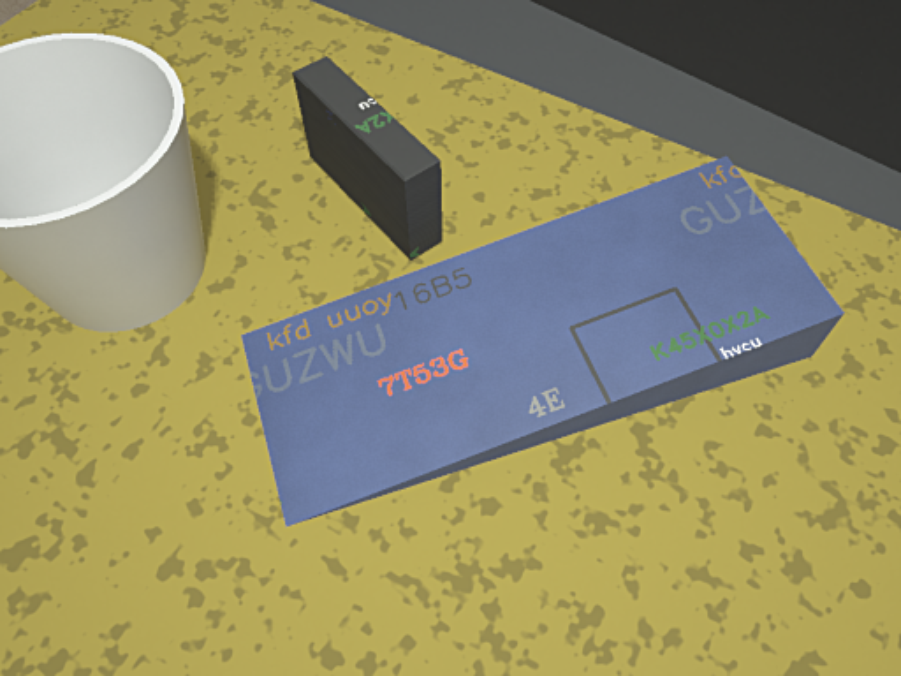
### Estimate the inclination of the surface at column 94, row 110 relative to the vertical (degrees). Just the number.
10

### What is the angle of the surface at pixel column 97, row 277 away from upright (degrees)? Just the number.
10

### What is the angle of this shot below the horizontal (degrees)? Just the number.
57

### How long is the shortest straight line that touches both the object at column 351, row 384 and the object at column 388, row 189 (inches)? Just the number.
0.5

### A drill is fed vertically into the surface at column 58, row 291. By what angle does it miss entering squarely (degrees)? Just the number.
80

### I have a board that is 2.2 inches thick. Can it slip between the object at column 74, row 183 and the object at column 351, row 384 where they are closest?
no

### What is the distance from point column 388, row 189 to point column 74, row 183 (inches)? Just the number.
5.0

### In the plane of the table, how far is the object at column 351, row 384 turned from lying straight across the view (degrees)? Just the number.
19

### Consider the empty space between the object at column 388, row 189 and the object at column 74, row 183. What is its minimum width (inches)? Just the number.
2.0

